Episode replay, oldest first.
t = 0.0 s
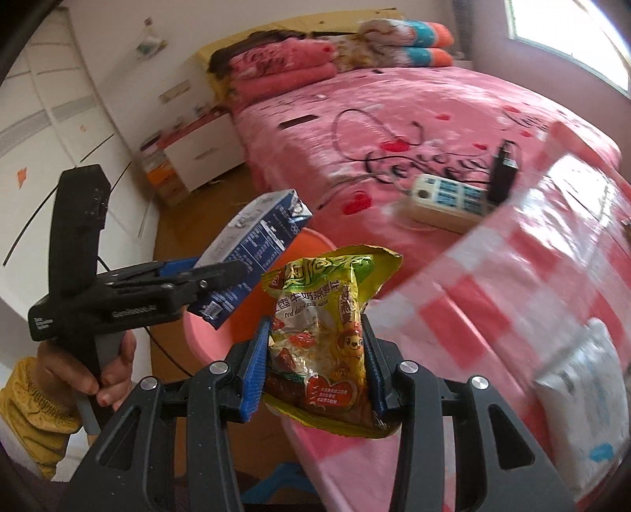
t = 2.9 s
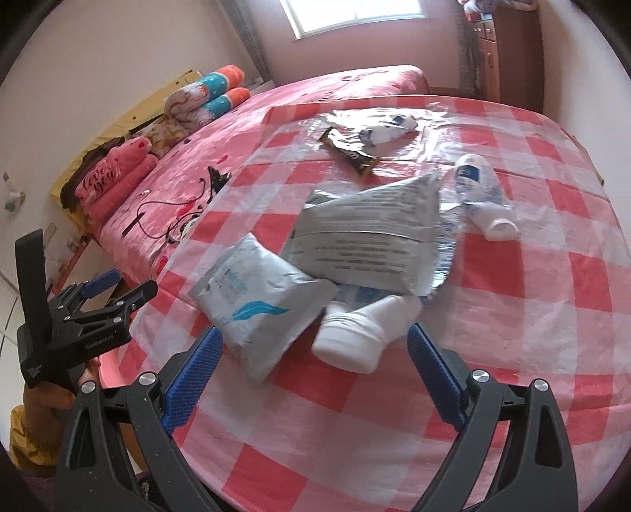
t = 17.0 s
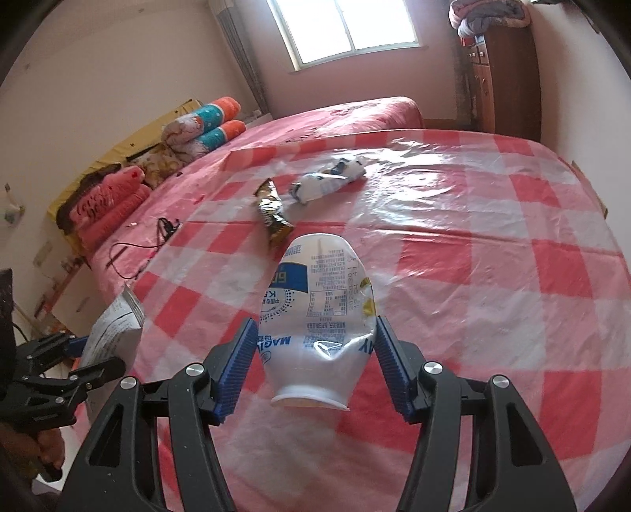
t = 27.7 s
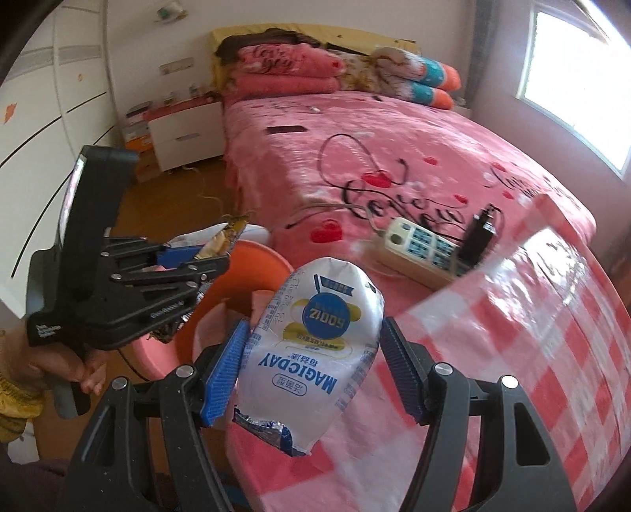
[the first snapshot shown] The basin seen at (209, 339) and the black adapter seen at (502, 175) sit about 465 mm from each other.
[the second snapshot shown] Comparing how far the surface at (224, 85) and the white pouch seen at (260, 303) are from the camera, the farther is the surface at (224, 85).
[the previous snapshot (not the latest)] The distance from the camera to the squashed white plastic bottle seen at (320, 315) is 115 mm.
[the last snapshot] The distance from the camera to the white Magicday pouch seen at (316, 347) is 99 mm.
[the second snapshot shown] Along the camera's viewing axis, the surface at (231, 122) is 1183 mm out.
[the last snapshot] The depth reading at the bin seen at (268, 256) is 313 mm.
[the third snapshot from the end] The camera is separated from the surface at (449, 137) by 272 mm.
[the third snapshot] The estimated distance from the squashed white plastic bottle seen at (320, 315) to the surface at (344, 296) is 16 mm.
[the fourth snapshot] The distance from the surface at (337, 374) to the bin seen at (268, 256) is 240 mm.
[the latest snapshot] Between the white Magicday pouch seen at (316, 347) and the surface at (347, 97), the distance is 1542 mm.
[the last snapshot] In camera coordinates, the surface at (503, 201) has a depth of 523 mm.
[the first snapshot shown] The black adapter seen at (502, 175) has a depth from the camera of 256 mm.
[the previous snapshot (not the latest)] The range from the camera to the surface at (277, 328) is 114 mm.
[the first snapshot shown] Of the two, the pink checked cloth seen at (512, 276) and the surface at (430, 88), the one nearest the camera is the pink checked cloth seen at (512, 276).
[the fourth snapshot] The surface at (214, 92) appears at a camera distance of 1278 mm.
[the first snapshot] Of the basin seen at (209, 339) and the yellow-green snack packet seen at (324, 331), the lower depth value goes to the yellow-green snack packet.
